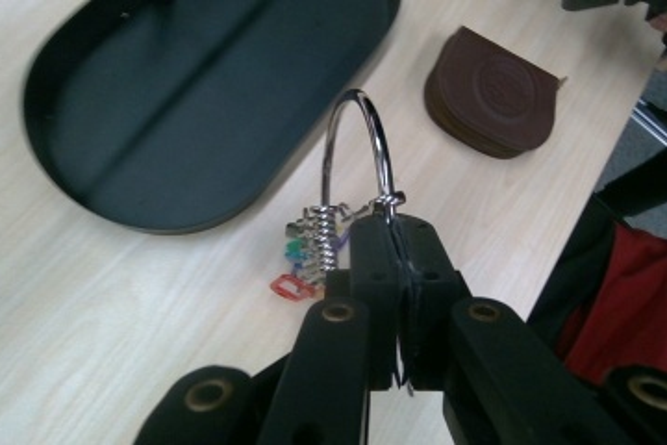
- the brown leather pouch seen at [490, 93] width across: 107 mm
